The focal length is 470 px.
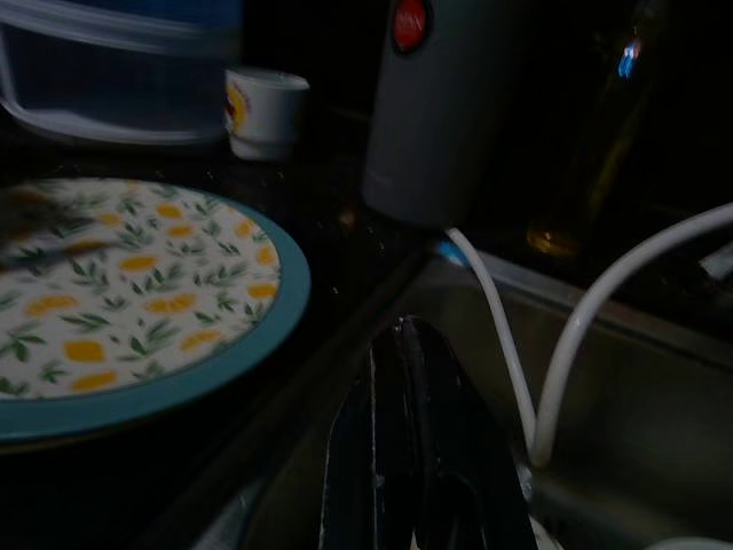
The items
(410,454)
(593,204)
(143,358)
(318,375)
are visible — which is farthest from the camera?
(593,204)

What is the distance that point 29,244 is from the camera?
0.807 feet

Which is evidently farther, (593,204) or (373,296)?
(593,204)

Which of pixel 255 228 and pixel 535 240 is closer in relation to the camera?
pixel 255 228

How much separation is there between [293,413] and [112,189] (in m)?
0.20

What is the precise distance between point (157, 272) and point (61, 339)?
6.4 centimetres

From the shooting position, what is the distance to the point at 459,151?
382 millimetres

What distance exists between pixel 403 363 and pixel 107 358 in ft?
0.50

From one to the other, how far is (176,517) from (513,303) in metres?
0.32

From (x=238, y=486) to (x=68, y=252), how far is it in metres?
0.16

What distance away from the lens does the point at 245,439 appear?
7.76 inches

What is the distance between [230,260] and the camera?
270 mm

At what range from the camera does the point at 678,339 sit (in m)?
0.38

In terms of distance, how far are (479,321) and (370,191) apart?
0.15 meters

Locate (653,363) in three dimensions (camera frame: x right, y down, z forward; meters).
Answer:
(0.238, 0.079, 0.381)

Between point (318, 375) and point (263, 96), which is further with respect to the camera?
point (263, 96)

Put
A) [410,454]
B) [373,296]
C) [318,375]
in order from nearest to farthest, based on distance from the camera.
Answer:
[410,454] → [318,375] → [373,296]

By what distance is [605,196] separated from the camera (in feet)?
1.31

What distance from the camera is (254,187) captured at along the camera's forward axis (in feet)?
1.40

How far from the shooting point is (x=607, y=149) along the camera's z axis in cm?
37.6

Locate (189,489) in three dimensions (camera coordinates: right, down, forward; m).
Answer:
(-0.065, 0.082, 0.171)

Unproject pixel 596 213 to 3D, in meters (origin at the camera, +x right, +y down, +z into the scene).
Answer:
(0.204, -0.048, 0.409)

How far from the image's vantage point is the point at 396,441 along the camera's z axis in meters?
0.07
